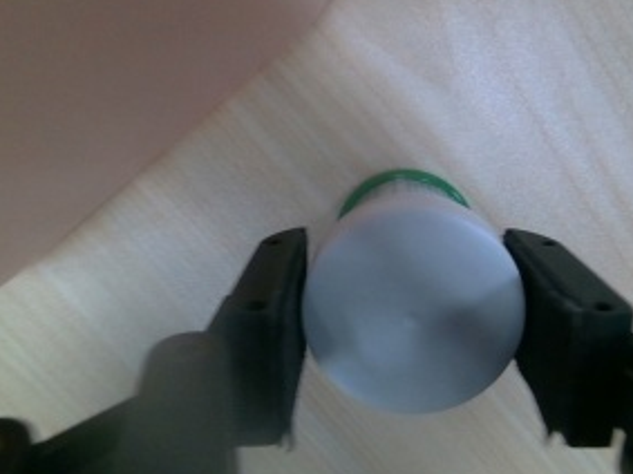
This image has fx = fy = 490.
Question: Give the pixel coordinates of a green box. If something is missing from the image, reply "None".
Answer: None

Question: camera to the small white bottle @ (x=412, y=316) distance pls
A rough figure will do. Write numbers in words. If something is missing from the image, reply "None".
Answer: eight centimetres

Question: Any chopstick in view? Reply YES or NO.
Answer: NO

